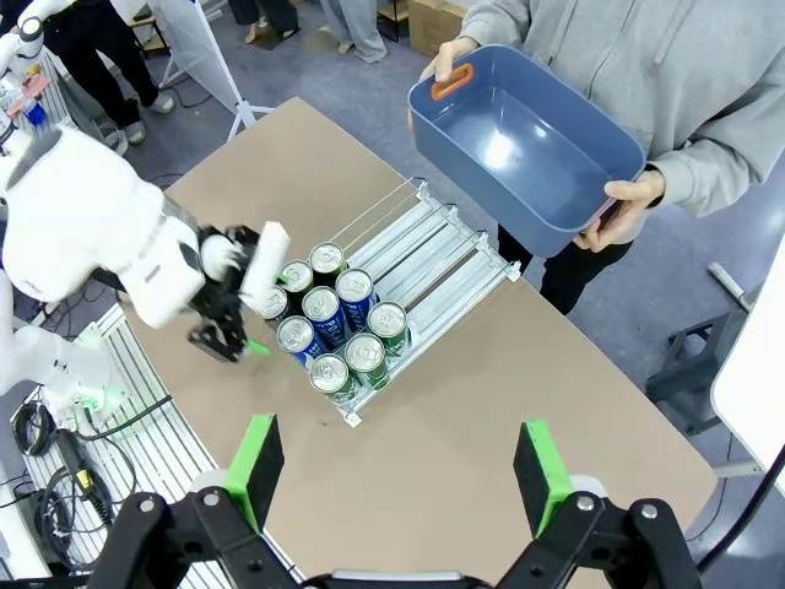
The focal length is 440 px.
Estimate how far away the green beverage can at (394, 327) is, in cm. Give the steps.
Real size ~ 4.7 cm
Edge pixels: (373, 333), (407, 325)
Apparent size = sqrt((407 - 373)**2 + (333 - 325)**2) = 35 px
Depth = focal length * real size / apparent size = 440 * 4.7 / 35 = 59.1 cm
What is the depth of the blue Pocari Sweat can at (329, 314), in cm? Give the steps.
Real size ~ 4.4 cm
Edge pixels: (314, 326), (340, 307)
Apparent size = sqrt((340 - 314)**2 + (326 - 307)**2) = 32 px
Depth = focal length * real size / apparent size = 440 * 4.4 / 32 = 60.5 cm
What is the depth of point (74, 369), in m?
0.751
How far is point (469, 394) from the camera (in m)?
0.675
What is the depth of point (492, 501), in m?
0.612
